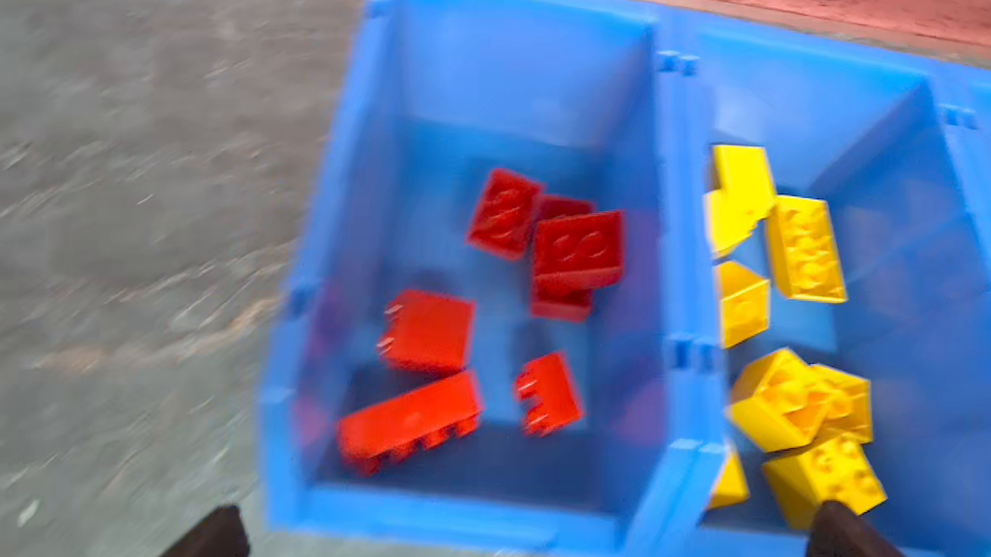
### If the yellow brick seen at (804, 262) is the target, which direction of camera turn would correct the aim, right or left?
Right

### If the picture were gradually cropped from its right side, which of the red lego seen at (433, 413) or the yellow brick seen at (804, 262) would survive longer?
The red lego

